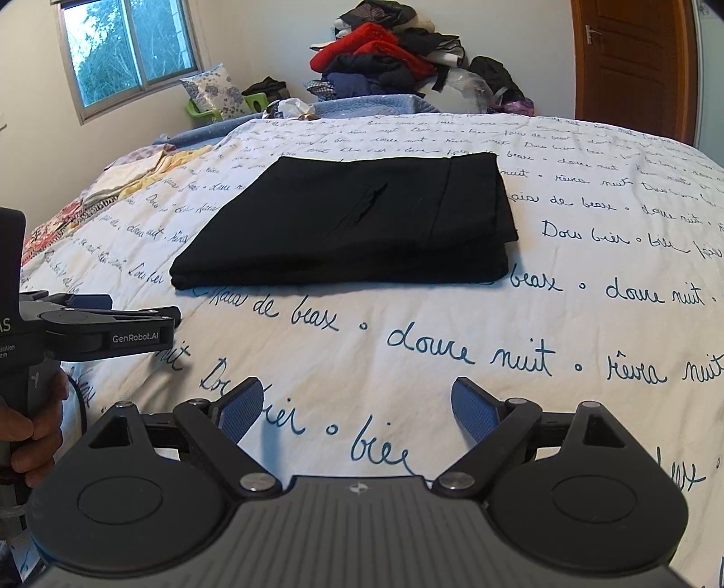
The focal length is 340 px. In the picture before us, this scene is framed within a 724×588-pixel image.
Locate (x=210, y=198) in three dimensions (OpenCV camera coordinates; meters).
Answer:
(-0.218, -0.152, 0.440)

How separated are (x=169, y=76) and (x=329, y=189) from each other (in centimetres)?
267.0

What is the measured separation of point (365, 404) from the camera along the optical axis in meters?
0.164

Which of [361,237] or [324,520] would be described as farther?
[361,237]

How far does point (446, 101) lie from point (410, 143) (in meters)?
1.481

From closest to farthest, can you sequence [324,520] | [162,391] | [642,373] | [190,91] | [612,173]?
[324,520] < [642,373] < [162,391] < [612,173] < [190,91]

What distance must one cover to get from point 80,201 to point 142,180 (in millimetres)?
395

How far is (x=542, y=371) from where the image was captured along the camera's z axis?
0.157m

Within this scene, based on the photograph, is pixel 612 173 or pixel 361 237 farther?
pixel 612 173

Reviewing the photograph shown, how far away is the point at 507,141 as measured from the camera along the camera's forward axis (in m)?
0.441

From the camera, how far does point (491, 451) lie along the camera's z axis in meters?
0.064

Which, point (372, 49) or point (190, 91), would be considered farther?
point (190, 91)

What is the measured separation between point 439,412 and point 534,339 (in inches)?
2.85

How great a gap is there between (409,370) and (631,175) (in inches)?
16.79

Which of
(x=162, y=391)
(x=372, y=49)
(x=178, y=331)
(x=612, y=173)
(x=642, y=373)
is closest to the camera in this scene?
(x=642, y=373)

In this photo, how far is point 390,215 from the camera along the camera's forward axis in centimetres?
24.6

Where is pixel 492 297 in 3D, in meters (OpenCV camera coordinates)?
(0.086, -0.003, 0.205)

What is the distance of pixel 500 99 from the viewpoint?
1.614m

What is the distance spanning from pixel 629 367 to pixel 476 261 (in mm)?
123

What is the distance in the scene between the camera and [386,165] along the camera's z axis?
33.1 centimetres

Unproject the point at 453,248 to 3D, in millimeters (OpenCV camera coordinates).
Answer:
(63, -36, 216)

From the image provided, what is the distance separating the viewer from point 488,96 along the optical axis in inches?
62.19

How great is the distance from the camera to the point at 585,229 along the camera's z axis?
24.1cm
